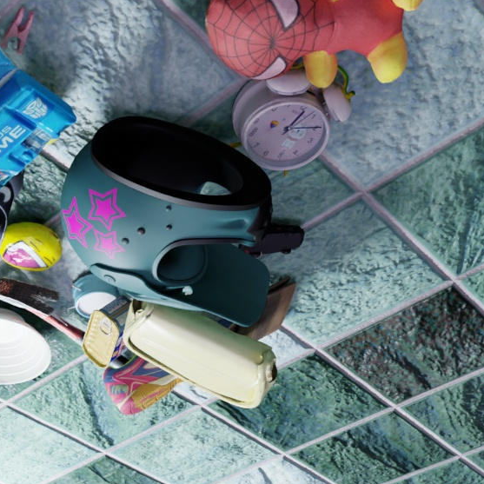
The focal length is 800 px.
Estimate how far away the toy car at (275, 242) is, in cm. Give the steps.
Endpoints: (239, 246), (304, 238)
True span ~ 9.0 cm
Span in the image = sqrt((304 - 239)**2 + (246 - 238)**2) = 65 px
Depth = focal length * true span / span in the image = 800 * 9.0 / 65 = 110.8 cm
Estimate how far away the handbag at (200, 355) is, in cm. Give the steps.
Endpoints: (127, 316), (273, 385)
True span ~ 22.2 cm
Span in the image = sqrt((273 - 127)**2 + (385 - 316)**2) = 161 px
Depth = focal length * true span / span in the image = 800 * 22.2 / 161 = 110.3 cm
